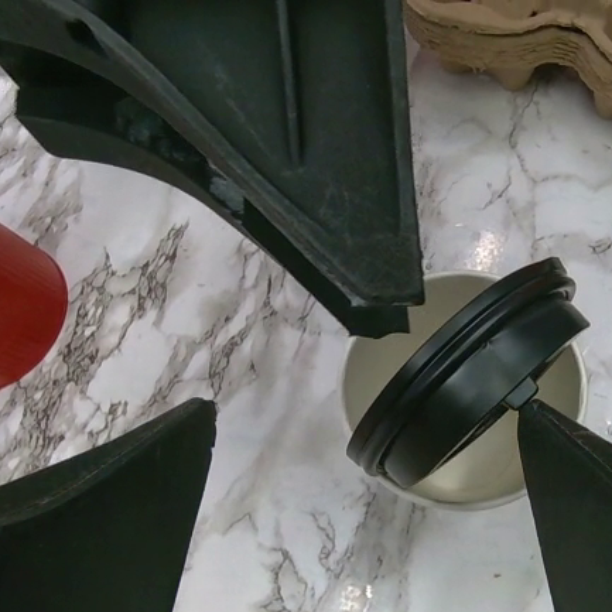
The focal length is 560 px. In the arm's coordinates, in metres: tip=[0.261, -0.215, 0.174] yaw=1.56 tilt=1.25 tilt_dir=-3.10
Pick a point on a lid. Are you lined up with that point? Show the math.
Lid: pixel (479, 366)
Spot straight below the gripper: (369, 421)
Error right in the image ≈ 0.031 m
Error up in the image ≈ 0.012 m
Image right, in the arm's axes = (cos(yaw), sin(yaw)) = (cos(1.56), sin(1.56)) = (0.011, 1.000)
Image up, in the arm's axes = (-sin(yaw), cos(yaw)) = (-1.000, 0.011)
Move = error right × image right + error up × image up = 0.031 × (0.011, 1.000) + 0.012 × (-1.000, 0.011) = (-0.012, 0.031) m
New position = tip + move = (0.261, -0.215) + (-0.012, 0.031) = (0.249, -0.184) m
Length of the move = √((-0.012)² + 0.031²) = 0.033 m
Lined up (within 0.02 m)? 0.033 ≥ 0.02, so no
